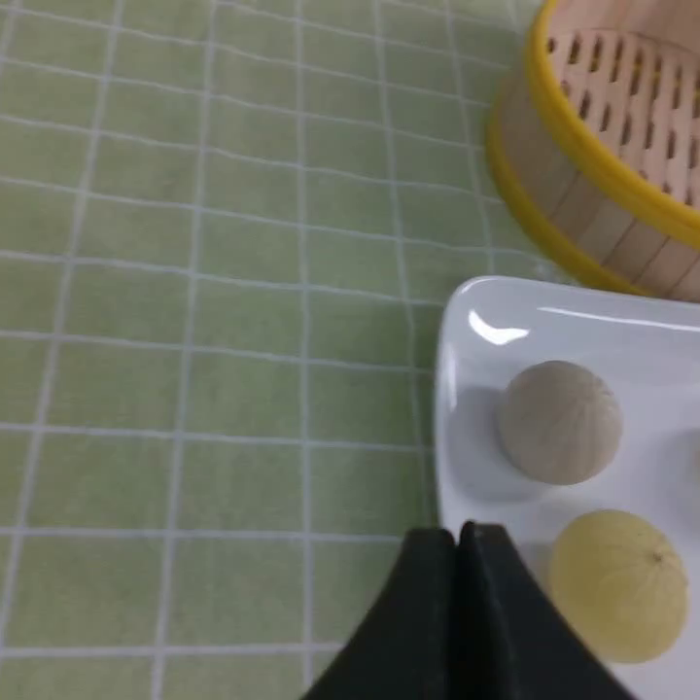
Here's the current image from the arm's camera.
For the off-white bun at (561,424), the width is 1.9 in.
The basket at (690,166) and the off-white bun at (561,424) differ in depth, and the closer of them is the off-white bun.
